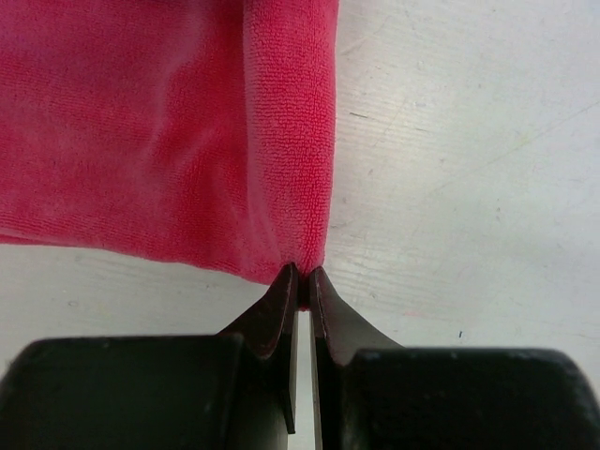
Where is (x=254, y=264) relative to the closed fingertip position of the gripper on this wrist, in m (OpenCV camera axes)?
(-0.024, -0.002, 0.025)

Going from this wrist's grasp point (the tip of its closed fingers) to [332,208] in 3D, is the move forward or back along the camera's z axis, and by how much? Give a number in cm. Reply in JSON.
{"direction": "forward", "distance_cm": 4.8}

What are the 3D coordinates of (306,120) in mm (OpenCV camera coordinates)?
(-1, -42, 140)

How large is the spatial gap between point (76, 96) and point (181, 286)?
103 mm

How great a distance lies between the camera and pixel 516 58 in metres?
0.192

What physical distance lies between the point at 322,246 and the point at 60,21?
0.151 metres

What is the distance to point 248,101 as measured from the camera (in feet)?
0.476

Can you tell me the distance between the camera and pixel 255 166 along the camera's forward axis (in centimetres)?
14.8

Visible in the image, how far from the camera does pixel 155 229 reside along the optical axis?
178 millimetres

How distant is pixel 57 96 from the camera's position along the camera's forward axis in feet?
0.541

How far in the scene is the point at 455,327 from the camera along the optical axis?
0.724 feet

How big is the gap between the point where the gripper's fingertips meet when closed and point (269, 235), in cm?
2.2

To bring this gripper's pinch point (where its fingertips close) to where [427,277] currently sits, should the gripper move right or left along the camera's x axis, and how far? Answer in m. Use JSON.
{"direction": "right", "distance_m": 0.070}

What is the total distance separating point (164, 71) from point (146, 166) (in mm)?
44

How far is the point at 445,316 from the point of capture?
219mm

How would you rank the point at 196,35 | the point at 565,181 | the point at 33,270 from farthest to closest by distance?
the point at 565,181, the point at 33,270, the point at 196,35

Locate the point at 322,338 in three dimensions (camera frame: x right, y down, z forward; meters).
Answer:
(0.003, 0.023, 0.077)

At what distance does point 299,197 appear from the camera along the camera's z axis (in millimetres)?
141

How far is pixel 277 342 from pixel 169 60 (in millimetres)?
147

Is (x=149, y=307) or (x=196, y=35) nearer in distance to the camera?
(x=196, y=35)

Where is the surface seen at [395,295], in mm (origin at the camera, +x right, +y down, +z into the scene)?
(50, 37, 212)

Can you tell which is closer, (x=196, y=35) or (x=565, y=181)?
(x=196, y=35)

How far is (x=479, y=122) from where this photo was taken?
19.7 centimetres

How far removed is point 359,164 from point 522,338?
15.2 cm

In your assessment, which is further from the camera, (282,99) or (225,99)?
(225,99)

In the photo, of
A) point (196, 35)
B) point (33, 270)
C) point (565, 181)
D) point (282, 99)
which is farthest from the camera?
point (565, 181)

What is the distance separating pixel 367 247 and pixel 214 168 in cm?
9.2
